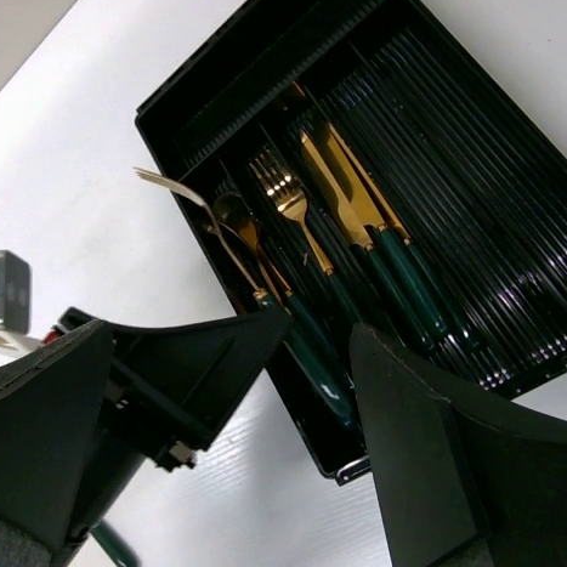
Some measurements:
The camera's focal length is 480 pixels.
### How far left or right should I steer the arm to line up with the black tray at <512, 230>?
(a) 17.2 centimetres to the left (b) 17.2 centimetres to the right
(b)

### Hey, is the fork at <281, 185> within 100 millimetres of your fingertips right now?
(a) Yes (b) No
(b)

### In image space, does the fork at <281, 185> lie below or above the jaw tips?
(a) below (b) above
(b)

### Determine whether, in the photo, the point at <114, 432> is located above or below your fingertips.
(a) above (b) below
(b)

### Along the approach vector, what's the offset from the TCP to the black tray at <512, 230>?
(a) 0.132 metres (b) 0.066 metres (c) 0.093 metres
(a)

